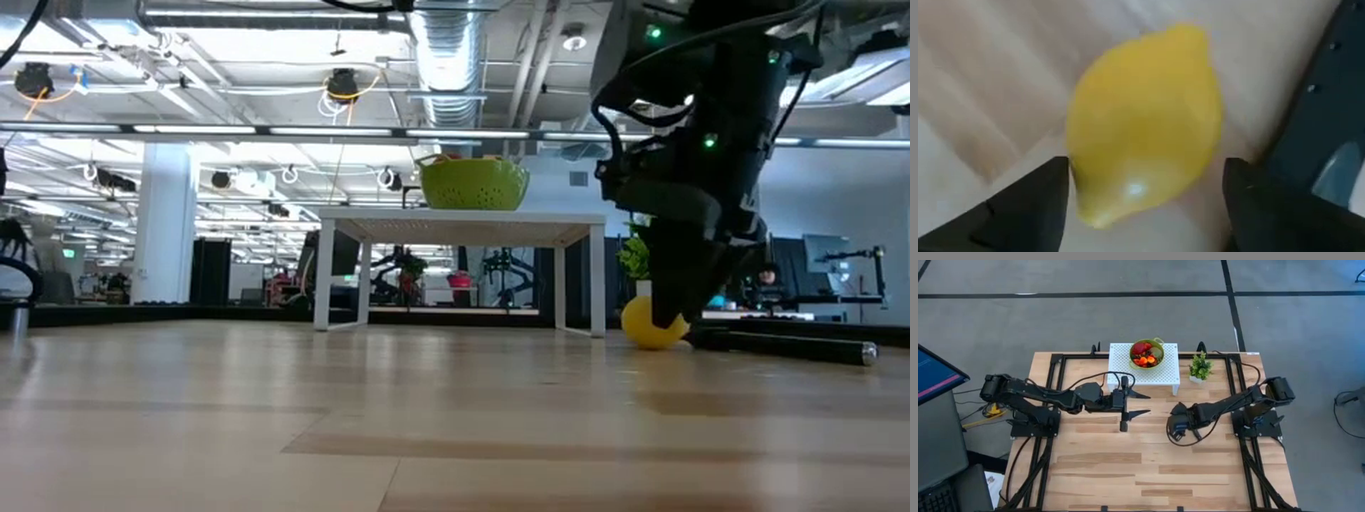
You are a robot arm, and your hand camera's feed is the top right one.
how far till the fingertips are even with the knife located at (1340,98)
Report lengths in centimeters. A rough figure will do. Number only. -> 2
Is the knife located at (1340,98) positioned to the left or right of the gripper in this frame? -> right
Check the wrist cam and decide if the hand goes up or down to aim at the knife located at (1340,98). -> up
